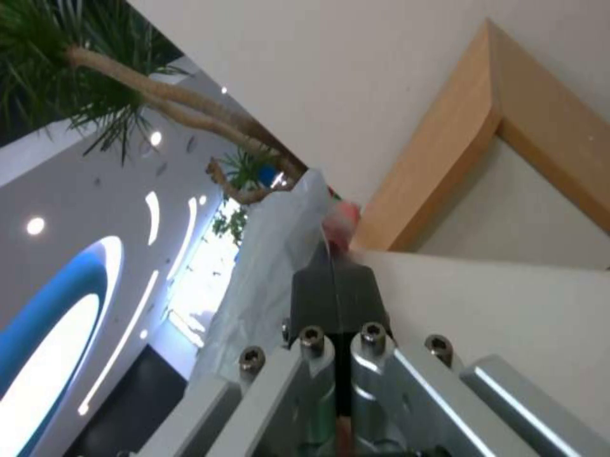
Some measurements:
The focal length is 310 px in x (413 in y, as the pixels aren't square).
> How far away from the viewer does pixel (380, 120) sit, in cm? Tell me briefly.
Along the camera's viewing axis, pixel (380, 120) is 71.7 cm out.
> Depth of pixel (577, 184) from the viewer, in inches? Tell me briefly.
The camera is separated from pixel (577, 184) by 11.6 in.
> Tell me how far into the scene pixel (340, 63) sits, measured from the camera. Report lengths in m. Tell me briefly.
Pixel (340, 63) has a depth from the camera of 0.700 m.
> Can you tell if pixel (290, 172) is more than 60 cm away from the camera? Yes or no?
Yes
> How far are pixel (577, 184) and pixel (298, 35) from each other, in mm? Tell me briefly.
The straight-line distance between pixel (577, 184) and pixel (298, 35) is 587 mm.
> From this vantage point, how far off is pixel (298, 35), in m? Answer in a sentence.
From where the picture was taken, pixel (298, 35) is about 0.711 m away.
